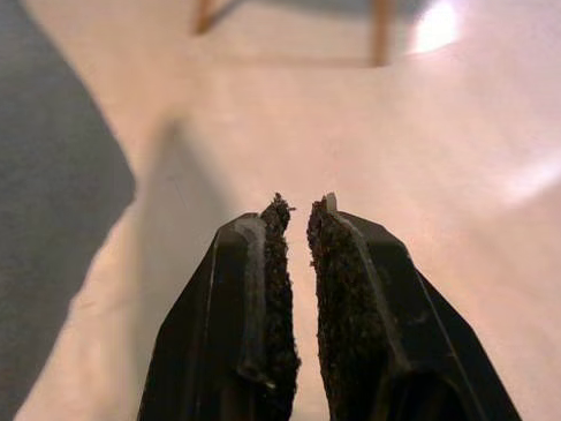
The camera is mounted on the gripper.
Could you estimate how much farther point 476,52 is from the camera than point 250,220?
(A) 3.401 m (B) 7.271 m (C) 1.590 m (D) 0.744 m
D
Tell me the distance between the camera and point 484,231.
(A) 0.687 m (B) 1.355 m
A
Which has the larger depth value, point 297,83 or point 349,309?
(A) point 297,83 (B) point 349,309
A
Please tell me the depth of point 277,151 as seen from the camera.
(A) 1.709 m (B) 2.579 m (C) 0.750 m (D) 1.132 m
C
Give the 3D distance separating point 277,151 and point 436,50.
(A) 0.180 m (B) 0.094 m (C) 0.671 m (D) 0.348 m
D
What depth would a depth sensor at the camera report for point 436,50?
(A) 2.942 m (B) 1.266 m (C) 0.830 m (D) 1.930 m
C
How far is point 250,220 located from point 349,309?
(A) 0.025 m (B) 0.012 m (C) 0.052 m
A
What is the direct line distance between point 484,231 and point 476,52?
(A) 0.345 m (B) 0.547 m
A
